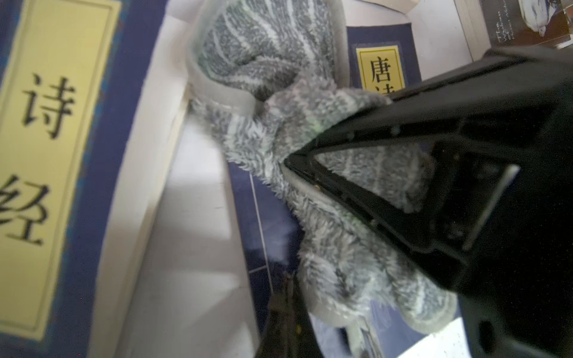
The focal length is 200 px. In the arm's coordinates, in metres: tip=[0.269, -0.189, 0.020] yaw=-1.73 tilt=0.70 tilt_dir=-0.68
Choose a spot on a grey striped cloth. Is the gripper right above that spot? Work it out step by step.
Grey striped cloth: pixel (309, 124)
Spot straight below the gripper: (278, 280)
Offset right in the picture ≈ -0.002 m
Offset up in the picture ≈ 0.067 m
Picture right, in the arm's axes = (cos(yaw), sin(yaw)) = (cos(-1.73), sin(-1.73)) = (-0.159, -0.987)
Picture up, in the arm's axes = (-sin(yaw), cos(yaw)) = (0.987, -0.159)
Move = offset right * picture right + offset up * picture up = -0.002 * (-0.159, -0.987) + 0.067 * (0.987, -0.159) = (0.066, -0.009) m
Goal = tip + move = (0.269, -0.189) + (0.066, -0.009) = (0.335, -0.198) m
Distance to move = sqrt(0.066^2 + (-0.009)^2) = 0.067 m
Lined up (within 0.02 m)? 0.067 >= 0.02, so no
